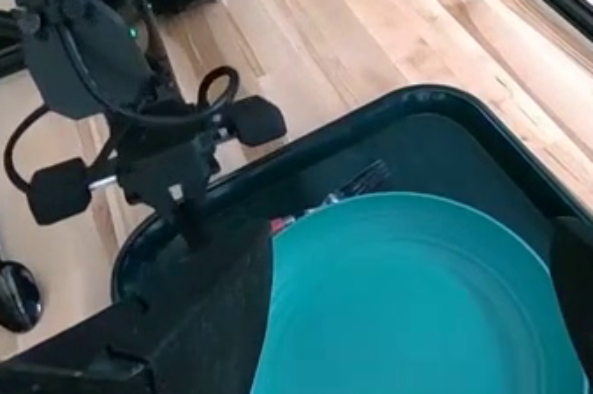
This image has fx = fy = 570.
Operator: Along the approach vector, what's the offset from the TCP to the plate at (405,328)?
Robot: Looks like 9.7 inches.
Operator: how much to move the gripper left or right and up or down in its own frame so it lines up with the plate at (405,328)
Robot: It's 0.7 inches right and 8.5 inches down in the gripper's frame.
